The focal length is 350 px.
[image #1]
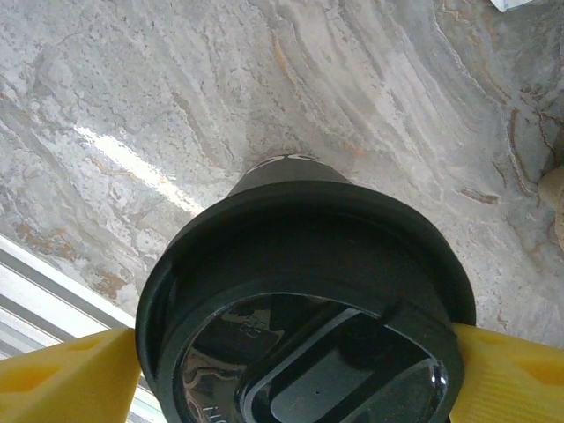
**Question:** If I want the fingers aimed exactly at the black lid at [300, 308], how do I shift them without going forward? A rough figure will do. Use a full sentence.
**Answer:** Getting the TCP in line with the black lid at [300, 308] takes 0 centimetres right and 2 centimetres up.

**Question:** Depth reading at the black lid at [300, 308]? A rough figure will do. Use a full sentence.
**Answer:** The camera sees the black lid at [300, 308] at a depth of 8 centimetres.

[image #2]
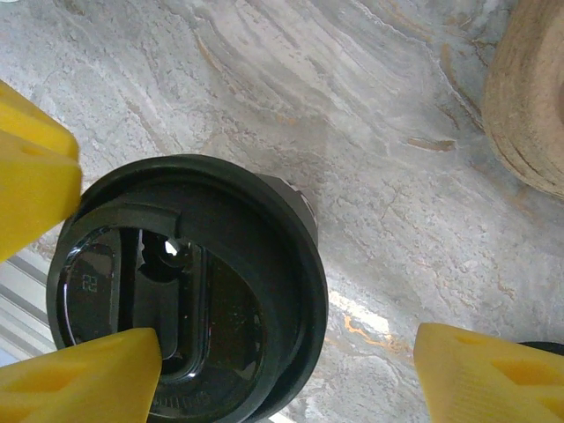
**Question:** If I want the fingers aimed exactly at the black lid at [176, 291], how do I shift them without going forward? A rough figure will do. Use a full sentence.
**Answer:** The lateral and vertical move bringing the gripper in line with the black lid at [176, 291] is 3 centimetres left and 1 centimetre up.

